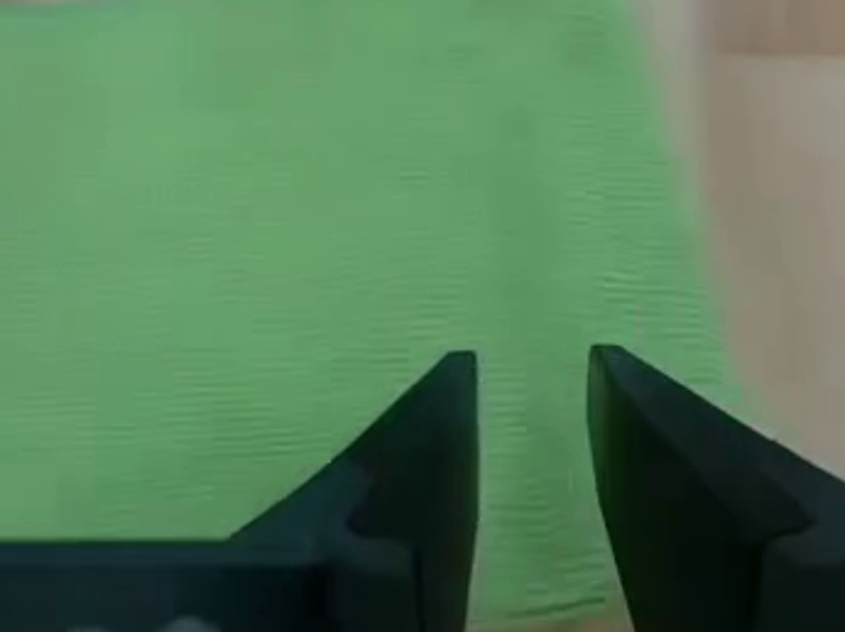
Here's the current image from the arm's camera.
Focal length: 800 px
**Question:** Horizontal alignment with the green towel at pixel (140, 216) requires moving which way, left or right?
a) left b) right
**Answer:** a) left

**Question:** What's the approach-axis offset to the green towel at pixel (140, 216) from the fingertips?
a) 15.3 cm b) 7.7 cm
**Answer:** b) 7.7 cm

